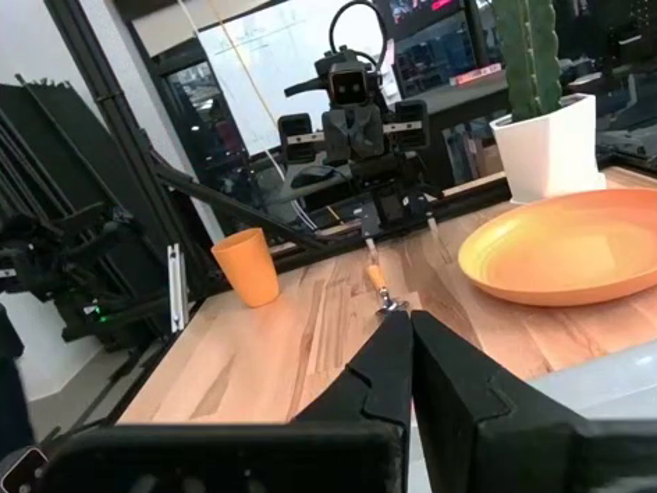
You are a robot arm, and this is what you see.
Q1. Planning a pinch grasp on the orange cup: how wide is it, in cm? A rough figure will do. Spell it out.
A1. Seven centimetres

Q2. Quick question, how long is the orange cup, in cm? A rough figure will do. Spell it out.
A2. Twelve centimetres

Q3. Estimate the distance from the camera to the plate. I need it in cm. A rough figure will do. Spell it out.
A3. Fifty-one centimetres

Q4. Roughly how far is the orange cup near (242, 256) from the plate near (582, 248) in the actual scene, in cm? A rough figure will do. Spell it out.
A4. Forty-five centimetres

